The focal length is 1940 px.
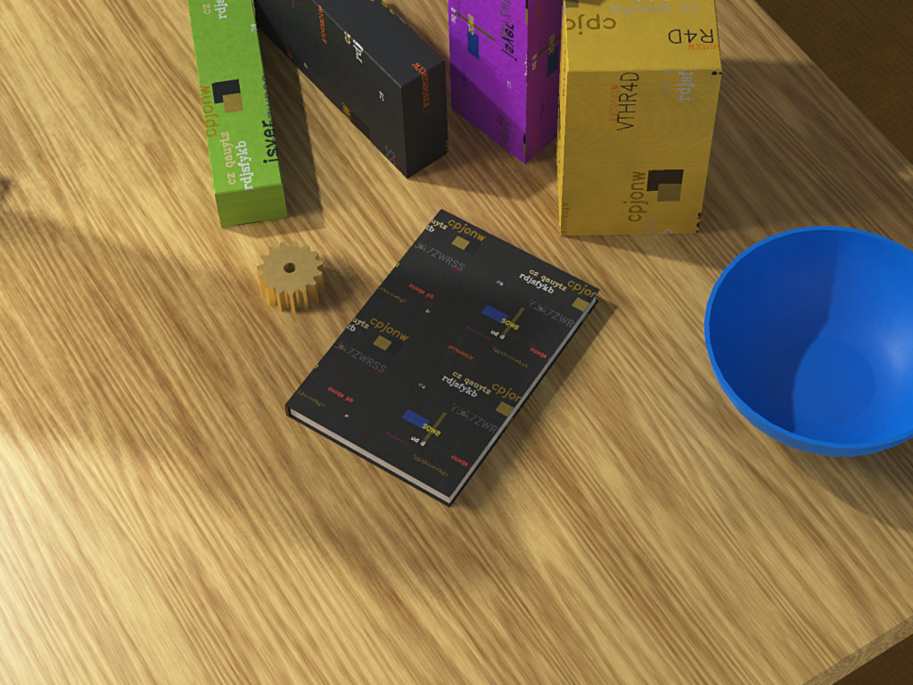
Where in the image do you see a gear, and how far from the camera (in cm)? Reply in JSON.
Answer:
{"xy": [291, 276], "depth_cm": 123.7}

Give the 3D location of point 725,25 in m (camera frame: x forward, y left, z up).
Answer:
(1.371, -0.190, 0.224)

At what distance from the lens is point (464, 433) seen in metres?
1.181

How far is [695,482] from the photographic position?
1.175 metres

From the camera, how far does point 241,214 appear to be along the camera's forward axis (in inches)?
50.22

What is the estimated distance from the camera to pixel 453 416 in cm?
118.7

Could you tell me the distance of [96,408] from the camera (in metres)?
1.211

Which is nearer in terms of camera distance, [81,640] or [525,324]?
[81,640]

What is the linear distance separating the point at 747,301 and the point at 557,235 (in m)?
0.139

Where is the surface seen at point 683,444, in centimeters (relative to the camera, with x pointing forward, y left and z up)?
(119.0, -13.9, -6.2)

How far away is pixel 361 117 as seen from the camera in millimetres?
1308

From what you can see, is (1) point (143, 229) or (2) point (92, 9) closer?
(1) point (143, 229)

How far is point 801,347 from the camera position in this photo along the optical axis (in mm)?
1221

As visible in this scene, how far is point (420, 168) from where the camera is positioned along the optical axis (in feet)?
4.277

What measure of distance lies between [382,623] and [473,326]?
0.203m

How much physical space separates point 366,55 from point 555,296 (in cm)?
19.6

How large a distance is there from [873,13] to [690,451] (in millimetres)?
1547

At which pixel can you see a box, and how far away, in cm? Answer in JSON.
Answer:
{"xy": [236, 112], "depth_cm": 128.8}

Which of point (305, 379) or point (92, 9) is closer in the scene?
point (305, 379)
